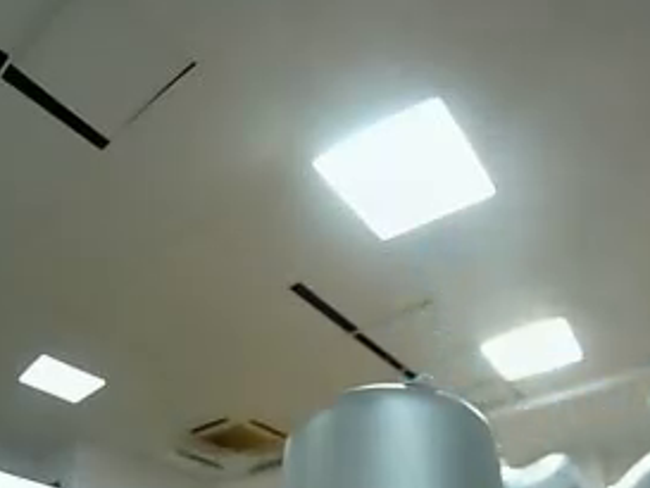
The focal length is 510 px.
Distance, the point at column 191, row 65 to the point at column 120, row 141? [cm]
48.8 cm

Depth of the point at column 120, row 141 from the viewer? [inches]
80.1 in

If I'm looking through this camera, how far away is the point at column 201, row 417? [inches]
156.2 in

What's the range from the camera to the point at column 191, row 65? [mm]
1794 mm

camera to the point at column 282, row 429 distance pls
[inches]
162.8 in

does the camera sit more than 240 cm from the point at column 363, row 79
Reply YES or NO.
NO

